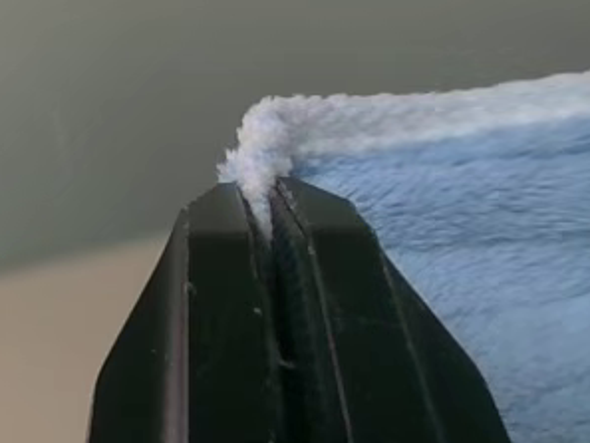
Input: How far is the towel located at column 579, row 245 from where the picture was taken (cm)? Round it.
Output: 11
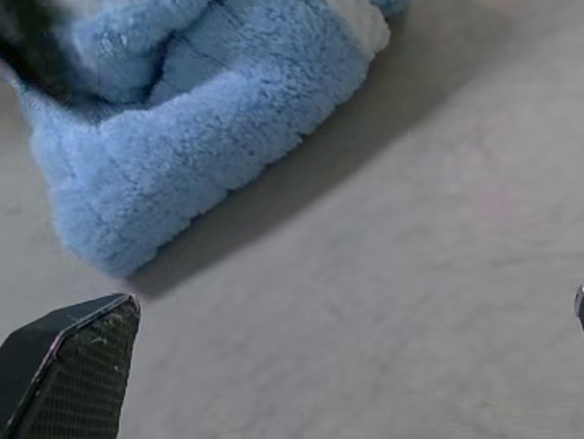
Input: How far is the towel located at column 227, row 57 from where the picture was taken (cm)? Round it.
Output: 16
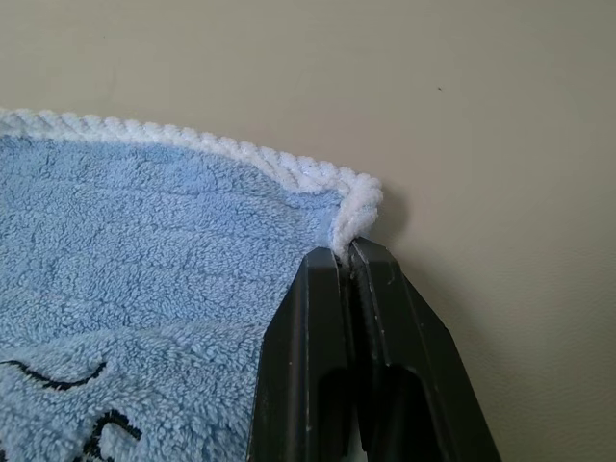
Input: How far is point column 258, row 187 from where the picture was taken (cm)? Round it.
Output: 11
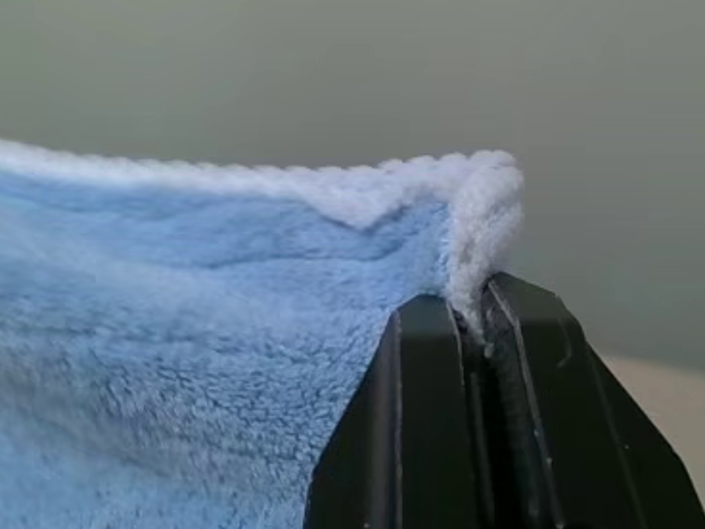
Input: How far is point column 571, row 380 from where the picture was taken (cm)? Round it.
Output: 7
